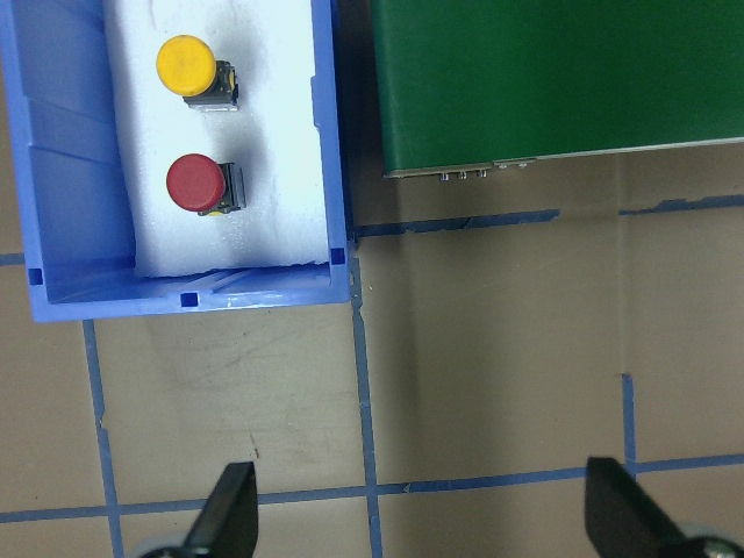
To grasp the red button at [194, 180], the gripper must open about 4cm.
